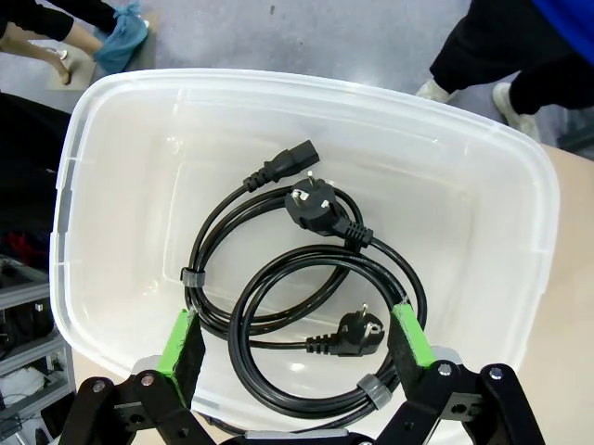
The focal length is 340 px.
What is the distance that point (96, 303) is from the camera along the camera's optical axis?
24.5cm

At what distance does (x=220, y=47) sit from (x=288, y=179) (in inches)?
48.03

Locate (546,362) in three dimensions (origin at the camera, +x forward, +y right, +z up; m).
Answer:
(0.260, 0.260, -0.138)

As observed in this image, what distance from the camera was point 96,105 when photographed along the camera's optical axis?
0.20 m

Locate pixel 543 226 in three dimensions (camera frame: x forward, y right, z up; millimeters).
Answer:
(157, 142, 1)

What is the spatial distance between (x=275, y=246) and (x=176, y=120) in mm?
138

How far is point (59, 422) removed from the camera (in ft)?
4.16

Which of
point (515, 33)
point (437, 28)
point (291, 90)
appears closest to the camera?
point (291, 90)

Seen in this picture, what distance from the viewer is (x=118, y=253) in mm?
273

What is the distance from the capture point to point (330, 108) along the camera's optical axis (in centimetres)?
19.1

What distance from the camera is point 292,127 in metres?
0.25

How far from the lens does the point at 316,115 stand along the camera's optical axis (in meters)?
0.20

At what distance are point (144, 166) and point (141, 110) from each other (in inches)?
2.50

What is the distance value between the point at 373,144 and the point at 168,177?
0.19 meters

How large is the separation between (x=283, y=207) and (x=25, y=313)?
5.145 feet

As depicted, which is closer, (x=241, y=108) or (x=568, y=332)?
(x=241, y=108)

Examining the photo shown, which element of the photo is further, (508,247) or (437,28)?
(437,28)

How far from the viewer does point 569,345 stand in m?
0.25

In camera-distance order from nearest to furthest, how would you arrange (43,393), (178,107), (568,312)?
1. (178,107)
2. (568,312)
3. (43,393)

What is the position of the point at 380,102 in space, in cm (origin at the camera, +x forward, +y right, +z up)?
(17.4, 4.7, 7.0)

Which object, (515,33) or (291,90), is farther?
(515,33)

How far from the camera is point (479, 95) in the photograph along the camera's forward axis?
3.377 ft

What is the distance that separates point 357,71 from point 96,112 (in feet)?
3.66
